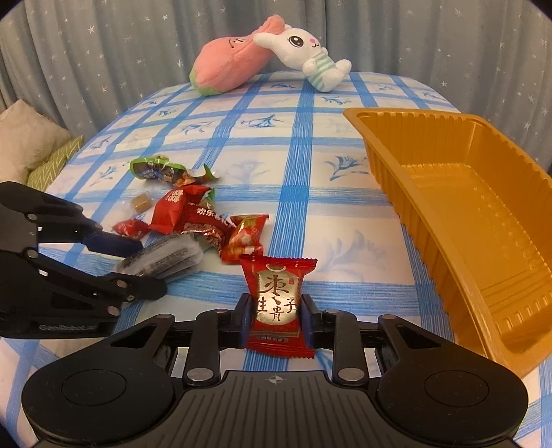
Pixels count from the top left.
The point at (170, 126) appears at a camera distance of 412 millimetres.
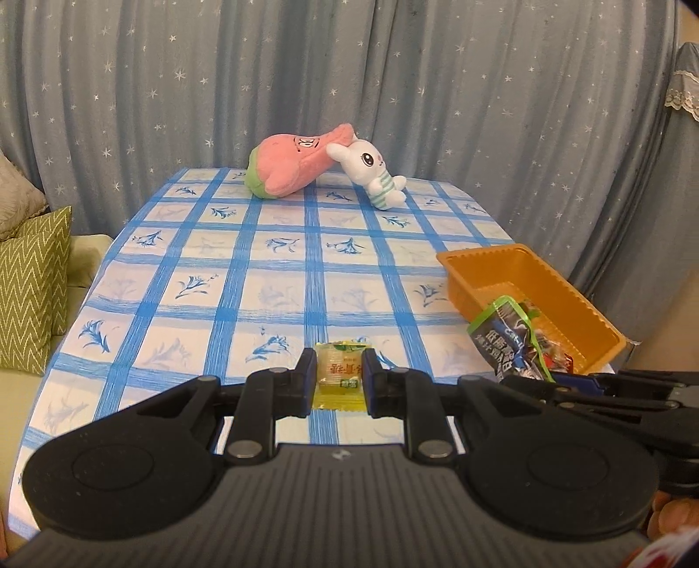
The point at (192, 222) appears at a camera distance of 570 millimetres.
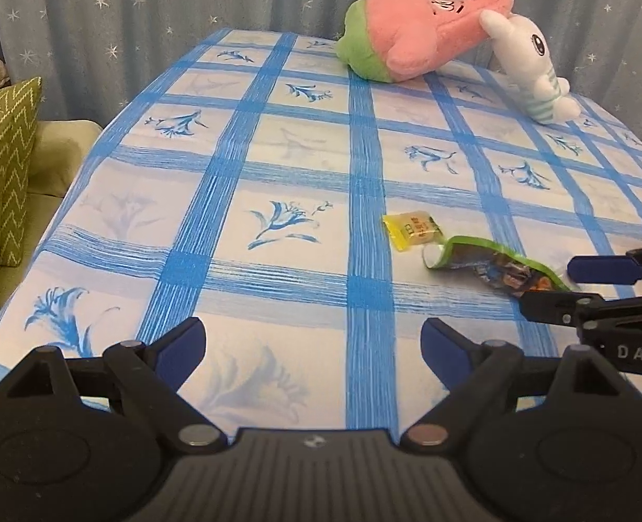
The point at (276, 397) appears at a camera distance of 188 millimetres.
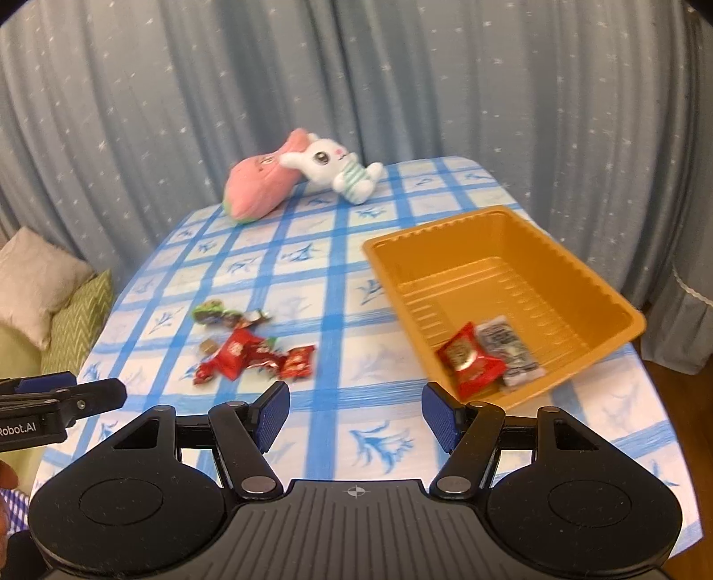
The point at (591, 255) appears at a camera distance of 1018 millimetres.
